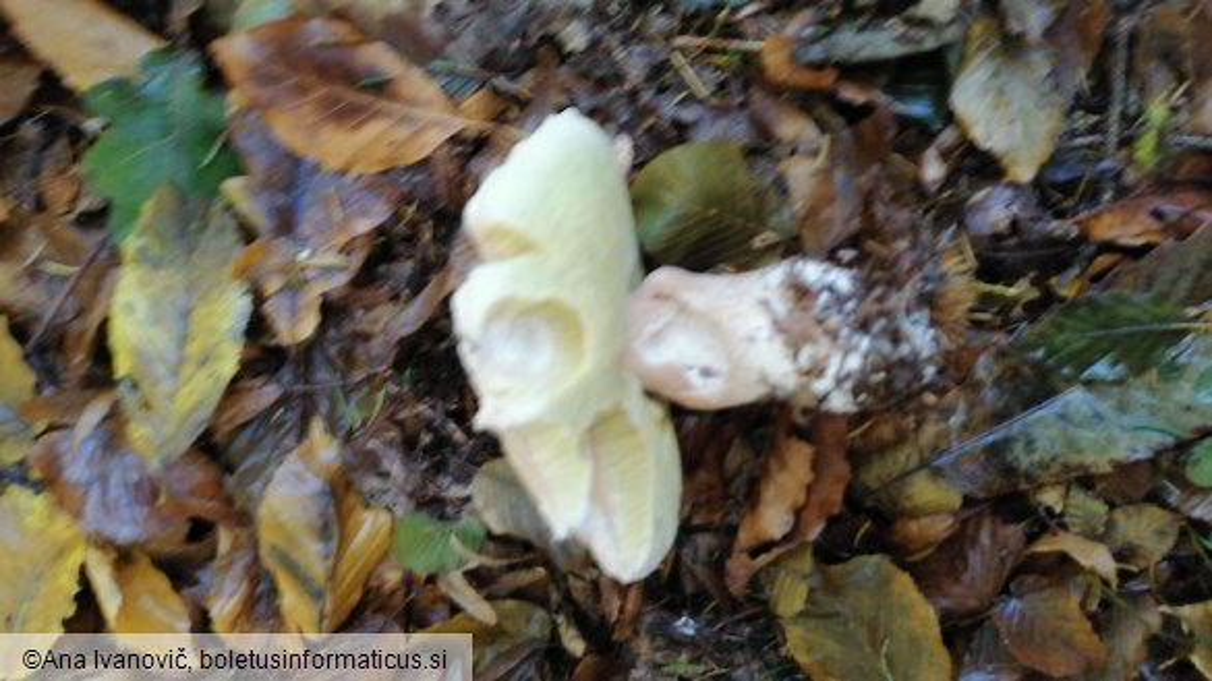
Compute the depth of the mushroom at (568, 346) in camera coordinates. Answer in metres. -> 0.439 meters
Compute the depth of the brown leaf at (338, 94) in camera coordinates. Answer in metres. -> 0.508 meters
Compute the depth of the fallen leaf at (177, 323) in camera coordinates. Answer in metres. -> 0.511 meters
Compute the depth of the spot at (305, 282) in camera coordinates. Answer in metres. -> 0.514 meters
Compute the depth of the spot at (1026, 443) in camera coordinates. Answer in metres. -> 0.509 meters
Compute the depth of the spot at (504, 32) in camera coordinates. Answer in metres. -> 0.526 meters
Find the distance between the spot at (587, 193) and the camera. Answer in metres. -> 0.436 meters
